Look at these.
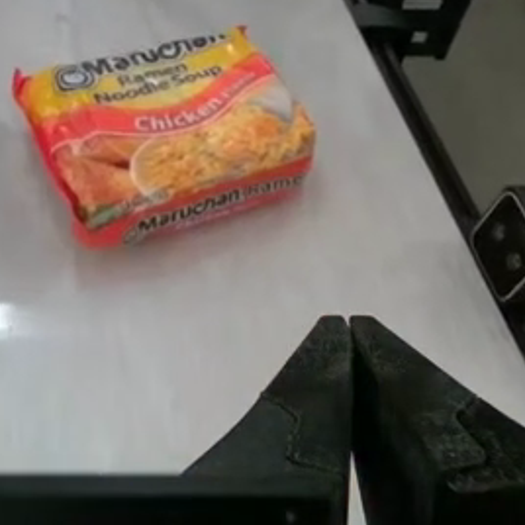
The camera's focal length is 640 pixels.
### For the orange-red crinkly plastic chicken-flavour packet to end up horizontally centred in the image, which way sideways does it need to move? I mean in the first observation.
Right.

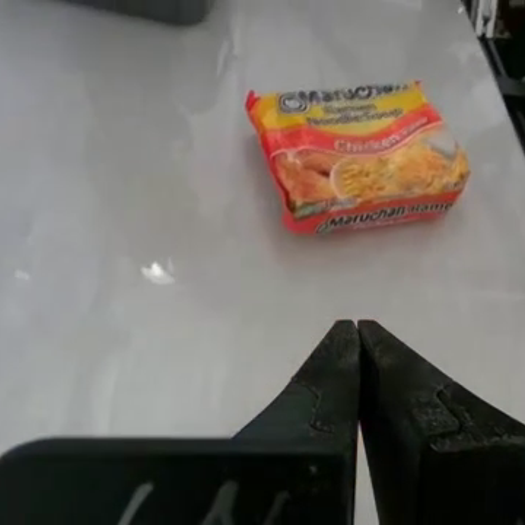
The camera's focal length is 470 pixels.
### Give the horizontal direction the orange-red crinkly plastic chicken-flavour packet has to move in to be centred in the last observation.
Left.

